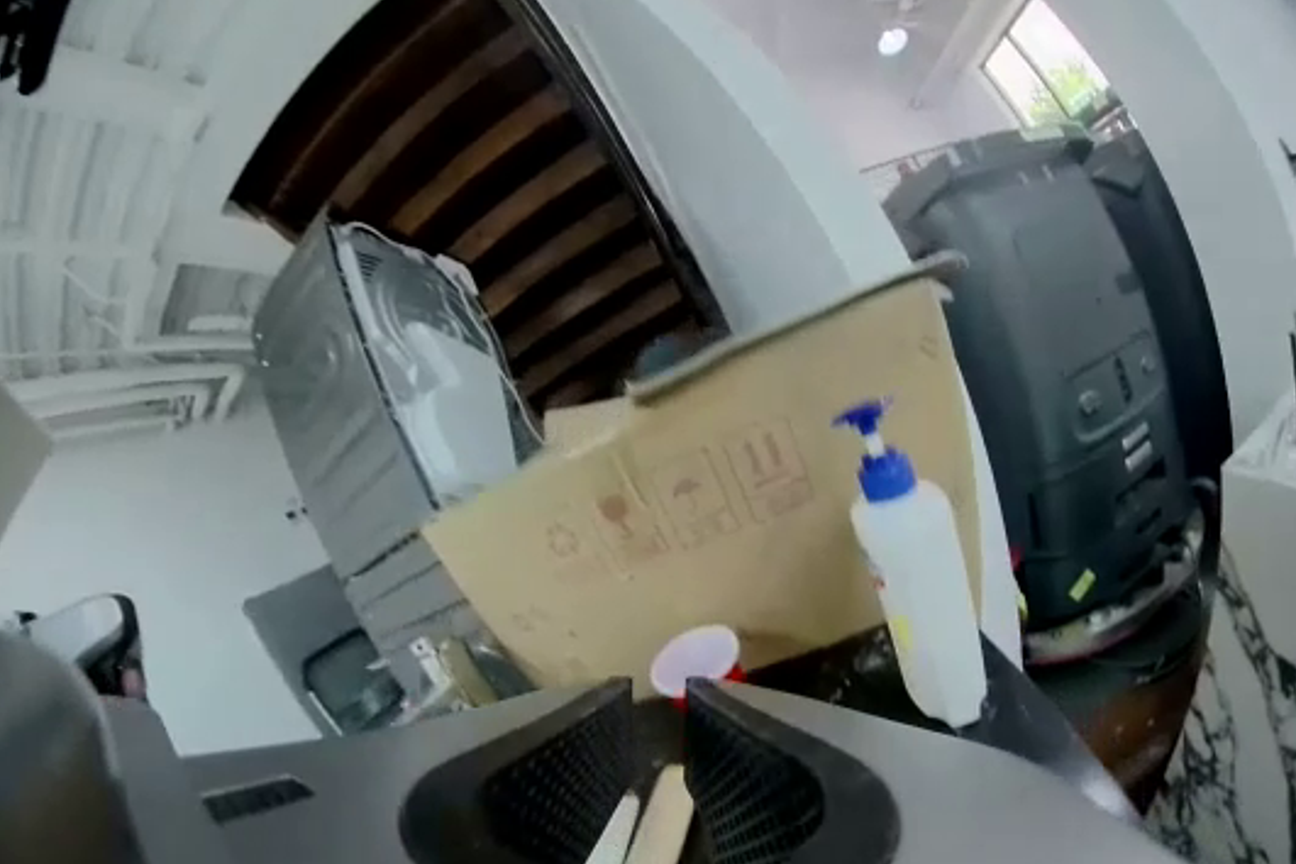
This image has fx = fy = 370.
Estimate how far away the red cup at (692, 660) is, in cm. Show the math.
Actual size ~ 7.5 cm
Opposite edges: (650, 681), (738, 639)
Apparent size = sqrt((738 - 650)**2 + (681 - 639)**2) = 98 px
Depth = focal length * actual size / apparent size = 370 * 7.5 / 98 = 28.3 cm
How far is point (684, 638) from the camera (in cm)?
30.1
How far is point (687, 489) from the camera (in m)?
0.272
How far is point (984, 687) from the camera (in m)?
0.169
